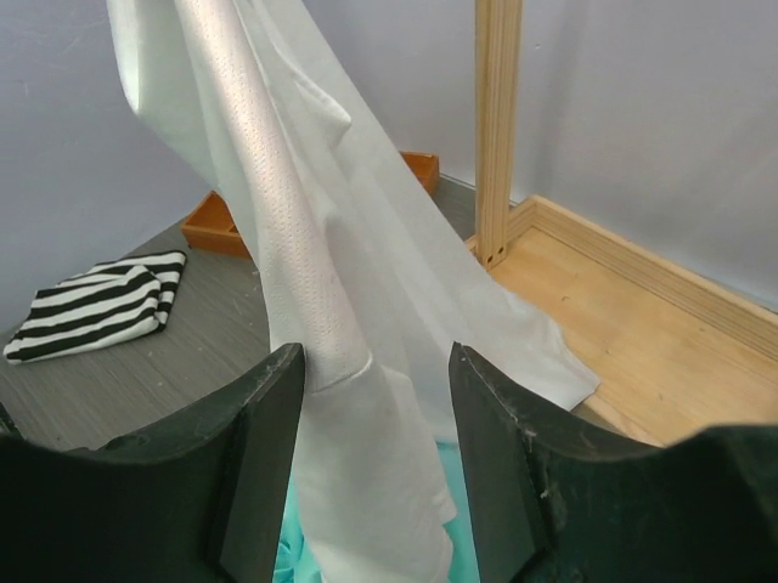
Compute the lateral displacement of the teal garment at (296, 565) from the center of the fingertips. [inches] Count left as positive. +2.2
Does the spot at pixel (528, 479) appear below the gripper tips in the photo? yes
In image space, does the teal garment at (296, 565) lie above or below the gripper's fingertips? below
